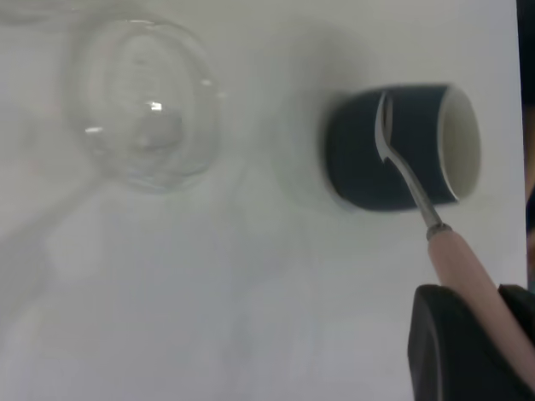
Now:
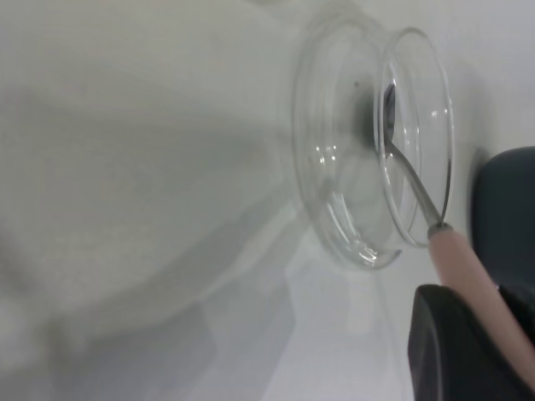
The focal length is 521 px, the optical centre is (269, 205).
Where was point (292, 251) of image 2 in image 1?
[89, 188]
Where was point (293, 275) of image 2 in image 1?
[92, 204]
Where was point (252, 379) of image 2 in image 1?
[54, 267]
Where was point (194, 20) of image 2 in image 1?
out of view
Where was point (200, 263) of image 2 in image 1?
out of view
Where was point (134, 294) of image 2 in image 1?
out of view
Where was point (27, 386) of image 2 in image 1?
out of view
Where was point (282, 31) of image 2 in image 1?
[65, 42]
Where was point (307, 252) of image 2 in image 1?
[106, 189]
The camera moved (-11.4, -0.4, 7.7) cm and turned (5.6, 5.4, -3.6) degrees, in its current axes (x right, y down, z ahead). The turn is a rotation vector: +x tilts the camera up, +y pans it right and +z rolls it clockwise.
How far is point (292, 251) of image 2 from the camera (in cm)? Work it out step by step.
Match in image 1: (89, 188)
Lens distortion: small
With the camera's turn undone = (89, 188) rotated by (-5.6, -5.4, 3.6) degrees = (32, 226)
Parallax in x = 32 - 292 = -260 px
Pixels from centre = 32 - 269 = -237 px
Depth = (focal length * move right - pixels from centre * move ahead) / parallax = (521 * (-11.4) - (-237) * 7.7) / (-260) = (-5939.4 - (-1824.9)) / (-260) = -4114.5 / (-260) = 15.8 cm
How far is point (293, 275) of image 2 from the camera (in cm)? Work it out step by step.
Match in image 1: (92, 204)
Lens distortion: small
With the camera's turn undone = (92, 204) rotated by (-5.6, -5.4, 3.6) degrees = (33, 243)
Parallax in x = 33 - 293 = -260 px
Pixels from centre = 33 - 269 = -236 px
Depth = (focal length * move right - pixels from centre * move ahead) / parallax = (521 * (-11.4) - (-236) * 7.7) / (-260) = (-5939.4 - (-1817.2)) / (-260) = -4122.2 / (-260) = 15.9 cm
